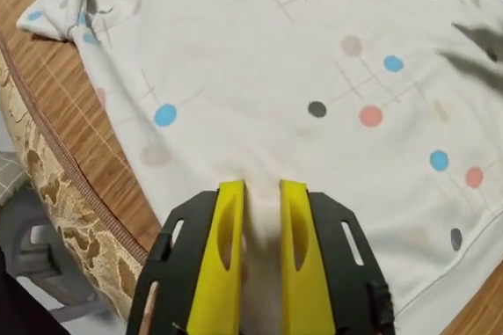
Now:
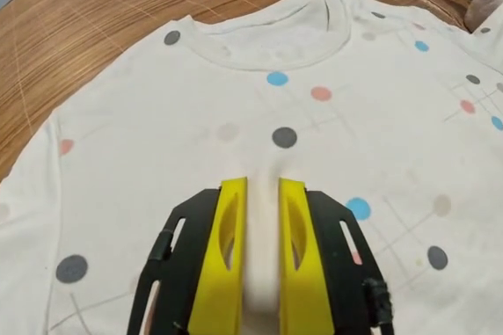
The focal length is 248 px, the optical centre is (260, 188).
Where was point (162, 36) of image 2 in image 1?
out of view
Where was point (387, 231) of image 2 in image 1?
out of view
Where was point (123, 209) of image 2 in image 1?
out of view
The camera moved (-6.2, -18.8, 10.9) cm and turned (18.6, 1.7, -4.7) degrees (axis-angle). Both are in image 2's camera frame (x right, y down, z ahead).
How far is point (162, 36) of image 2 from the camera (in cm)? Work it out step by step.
In image 1: out of view, so can't triangulate
Depth ≈ 26.4 cm
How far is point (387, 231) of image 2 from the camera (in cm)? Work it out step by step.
In image 1: out of view, so can't triangulate
Depth ≈ 17.4 cm
